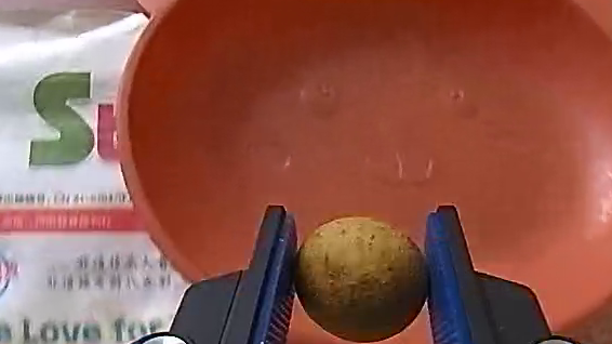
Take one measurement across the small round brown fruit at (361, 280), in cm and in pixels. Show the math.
True size ≈ 2.2 cm
Edges: (361, 216), (361, 342)
Size in pixels = 342 - 216 = 126 px
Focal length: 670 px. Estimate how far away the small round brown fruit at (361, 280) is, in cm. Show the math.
Depth = focal length · true size / size in pixels = 670 · 2.2 / 126 = 11.7 cm
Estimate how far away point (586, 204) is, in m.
0.191
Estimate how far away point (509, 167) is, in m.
0.201
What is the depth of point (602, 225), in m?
0.183
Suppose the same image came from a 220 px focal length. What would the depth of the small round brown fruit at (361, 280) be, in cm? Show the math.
Depth = focal length · true size / size in pixels = 220 · 2.2 / 126 = 3.8 cm
